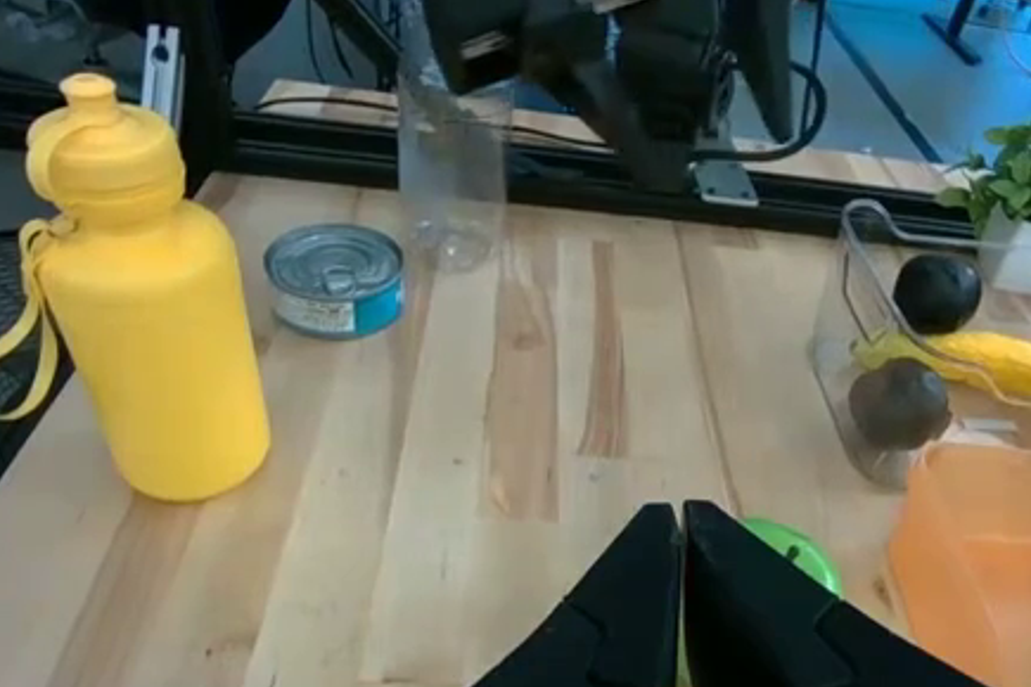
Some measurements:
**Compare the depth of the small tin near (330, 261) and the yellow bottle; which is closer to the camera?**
yellow bottle

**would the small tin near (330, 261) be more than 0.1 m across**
no

